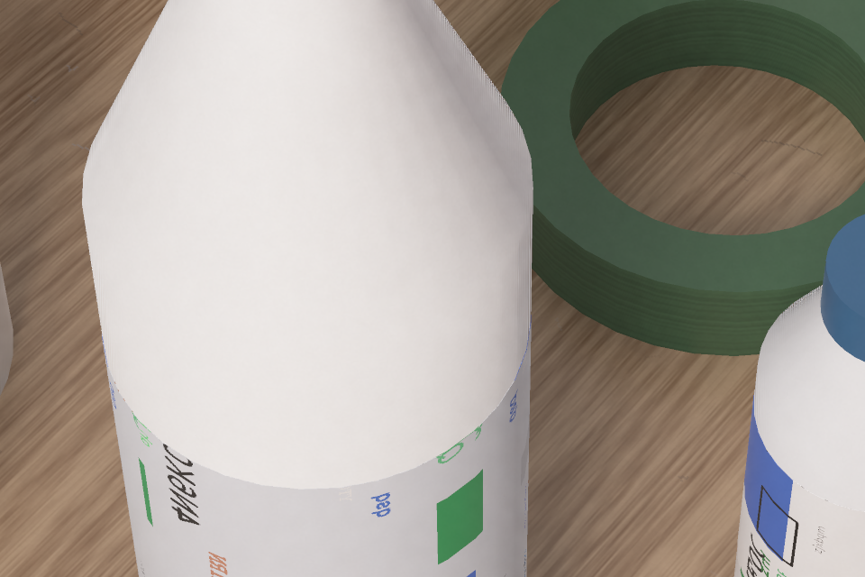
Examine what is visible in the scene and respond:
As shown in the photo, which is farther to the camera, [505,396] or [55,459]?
[55,459]

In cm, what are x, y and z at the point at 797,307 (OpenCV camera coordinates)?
(7.4, 0.4, 63.7)

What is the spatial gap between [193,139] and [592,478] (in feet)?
0.805

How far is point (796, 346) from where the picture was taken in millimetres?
627

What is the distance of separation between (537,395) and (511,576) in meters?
0.141

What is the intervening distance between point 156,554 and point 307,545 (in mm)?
42

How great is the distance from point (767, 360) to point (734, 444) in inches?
3.57

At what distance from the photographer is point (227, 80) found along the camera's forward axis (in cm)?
48.6

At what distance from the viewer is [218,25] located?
0.484m

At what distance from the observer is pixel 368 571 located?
1.824ft

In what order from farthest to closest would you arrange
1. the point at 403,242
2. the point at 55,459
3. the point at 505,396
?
the point at 55,459 > the point at 505,396 > the point at 403,242

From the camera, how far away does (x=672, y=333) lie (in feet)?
2.417

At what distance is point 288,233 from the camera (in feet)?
1.627

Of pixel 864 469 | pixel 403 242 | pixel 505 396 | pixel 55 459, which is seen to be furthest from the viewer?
pixel 55 459

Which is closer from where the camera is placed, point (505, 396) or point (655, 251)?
point (505, 396)

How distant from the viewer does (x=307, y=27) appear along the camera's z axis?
47.8 centimetres

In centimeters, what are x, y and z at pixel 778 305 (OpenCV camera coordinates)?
(8.0, 0.4, 72.6)

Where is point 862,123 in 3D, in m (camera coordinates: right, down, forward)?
(0.106, -0.041, 0.779)

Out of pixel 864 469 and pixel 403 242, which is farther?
pixel 864 469

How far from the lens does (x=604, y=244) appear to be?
731 mm

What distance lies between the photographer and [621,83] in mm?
791

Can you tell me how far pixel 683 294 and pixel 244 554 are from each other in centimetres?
19.9

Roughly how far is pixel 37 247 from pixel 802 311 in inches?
8.49
